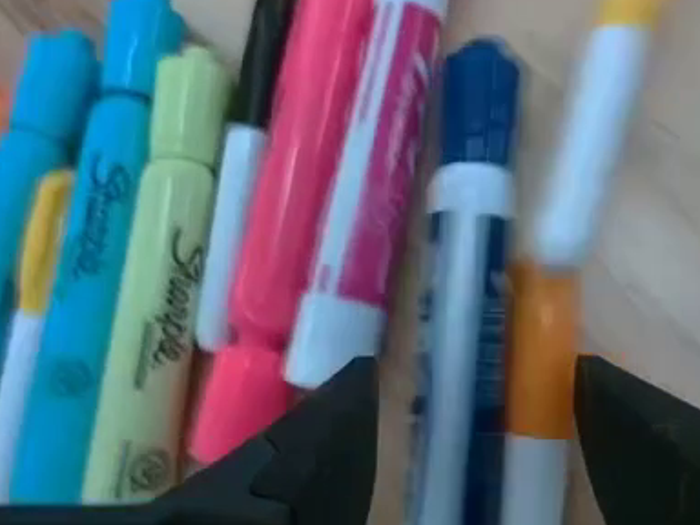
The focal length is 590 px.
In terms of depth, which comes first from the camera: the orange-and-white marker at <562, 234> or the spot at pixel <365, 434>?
spot at pixel <365, 434>
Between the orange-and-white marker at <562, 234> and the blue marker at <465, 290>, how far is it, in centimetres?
2.2
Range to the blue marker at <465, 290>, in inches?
4.4
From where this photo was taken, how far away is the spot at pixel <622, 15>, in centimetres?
11.8
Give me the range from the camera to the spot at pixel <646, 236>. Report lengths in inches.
4.6
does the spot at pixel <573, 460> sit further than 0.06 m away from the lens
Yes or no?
yes
